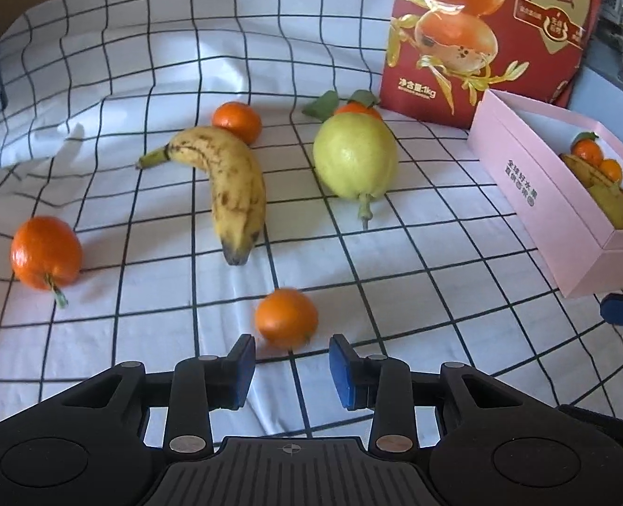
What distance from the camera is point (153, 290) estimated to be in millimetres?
191

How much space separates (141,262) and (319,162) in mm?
135

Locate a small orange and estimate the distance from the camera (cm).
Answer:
(286,317), 16.0 cm

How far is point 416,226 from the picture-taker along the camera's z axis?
0.791ft

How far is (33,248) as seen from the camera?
0.154m

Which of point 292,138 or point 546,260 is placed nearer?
point 546,260

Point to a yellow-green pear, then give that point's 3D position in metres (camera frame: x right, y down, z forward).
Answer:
(354,157), at (0.028, -0.061, 0.219)

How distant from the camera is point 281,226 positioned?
0.232 m

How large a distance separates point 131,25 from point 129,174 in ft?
0.597

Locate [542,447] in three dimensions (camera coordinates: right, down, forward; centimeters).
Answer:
(4.8, 3.9, 5.2)

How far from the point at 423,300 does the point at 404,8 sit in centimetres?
28.6

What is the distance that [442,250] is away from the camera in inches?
8.98

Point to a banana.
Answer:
(232, 183)

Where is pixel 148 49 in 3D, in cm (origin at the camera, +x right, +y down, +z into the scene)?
(-15.3, -19.6, 26.9)

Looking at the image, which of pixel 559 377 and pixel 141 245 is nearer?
pixel 559 377

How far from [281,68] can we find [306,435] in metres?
0.316

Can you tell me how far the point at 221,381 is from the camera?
91mm

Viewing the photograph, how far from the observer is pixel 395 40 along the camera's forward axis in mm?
309

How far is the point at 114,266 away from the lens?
0.201 m

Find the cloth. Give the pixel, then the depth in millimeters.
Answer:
(102, 89), 277 millimeters

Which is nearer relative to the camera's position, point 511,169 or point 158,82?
point 511,169
